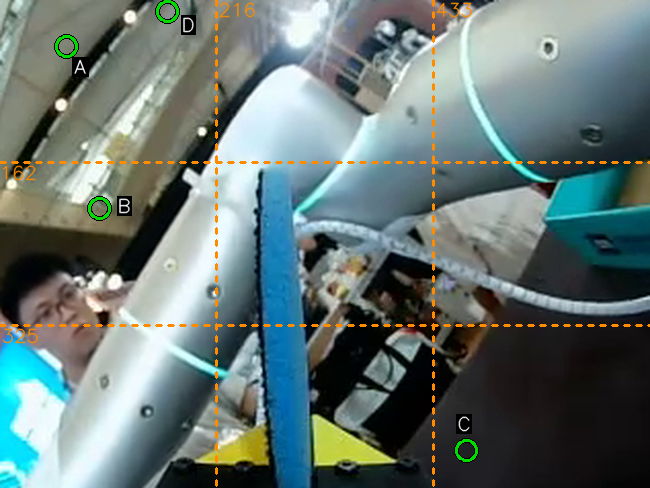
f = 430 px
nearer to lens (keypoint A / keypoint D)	keypoint A
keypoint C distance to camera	70cm
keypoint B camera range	631cm
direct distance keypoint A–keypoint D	180cm
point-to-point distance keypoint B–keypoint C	691cm
